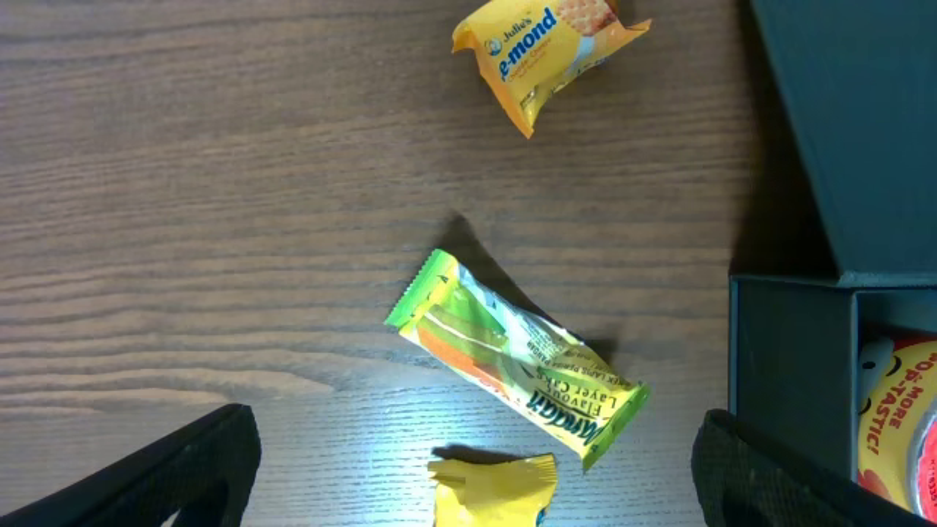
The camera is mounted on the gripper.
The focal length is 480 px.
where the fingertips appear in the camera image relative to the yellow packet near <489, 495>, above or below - Above
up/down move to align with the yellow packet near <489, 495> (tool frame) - Down by 127mm
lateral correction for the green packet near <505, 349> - Right
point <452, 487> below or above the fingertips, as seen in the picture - Below
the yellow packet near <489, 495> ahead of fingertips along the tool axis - 84mm
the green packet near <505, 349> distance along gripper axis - 112mm
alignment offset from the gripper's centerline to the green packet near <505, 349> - Right by 16mm, down by 61mm
